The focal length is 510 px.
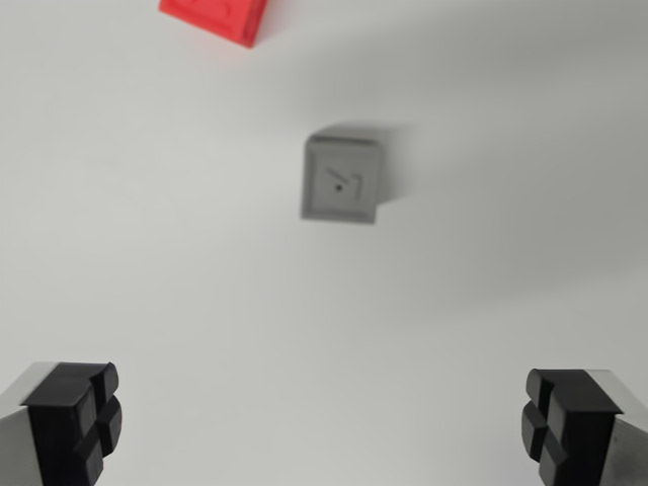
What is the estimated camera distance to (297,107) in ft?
1.290

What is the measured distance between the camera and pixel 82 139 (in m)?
0.403

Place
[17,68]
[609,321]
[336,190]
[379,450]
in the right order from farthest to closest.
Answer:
[379,450] → [609,321] → [17,68] → [336,190]

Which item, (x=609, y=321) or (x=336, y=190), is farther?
(x=609, y=321)

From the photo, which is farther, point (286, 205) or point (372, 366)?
point (372, 366)

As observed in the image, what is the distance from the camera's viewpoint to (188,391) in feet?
1.538

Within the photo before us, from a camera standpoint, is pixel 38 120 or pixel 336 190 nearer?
pixel 336 190

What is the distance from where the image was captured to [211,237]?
42.5cm

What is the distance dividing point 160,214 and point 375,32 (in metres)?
0.220

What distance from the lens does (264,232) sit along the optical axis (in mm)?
423

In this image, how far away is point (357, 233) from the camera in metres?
0.422

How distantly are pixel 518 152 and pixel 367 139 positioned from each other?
0.119 metres

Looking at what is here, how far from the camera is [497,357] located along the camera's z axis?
454 mm

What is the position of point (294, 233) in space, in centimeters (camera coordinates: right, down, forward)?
(-3.2, -0.9, 42.3)

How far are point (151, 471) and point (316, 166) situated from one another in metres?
0.345

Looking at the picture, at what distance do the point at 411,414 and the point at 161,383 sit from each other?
0.230 metres

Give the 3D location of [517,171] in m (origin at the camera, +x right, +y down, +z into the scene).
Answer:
(0.146, -0.058, 0.405)

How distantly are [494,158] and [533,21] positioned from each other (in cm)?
10.0

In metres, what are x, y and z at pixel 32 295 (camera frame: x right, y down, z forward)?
(-0.257, 0.043, 0.443)

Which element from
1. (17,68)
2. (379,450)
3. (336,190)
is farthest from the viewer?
(379,450)

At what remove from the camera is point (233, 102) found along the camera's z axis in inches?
15.47

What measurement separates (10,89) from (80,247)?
0.131 metres

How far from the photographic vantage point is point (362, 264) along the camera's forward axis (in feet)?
1.411
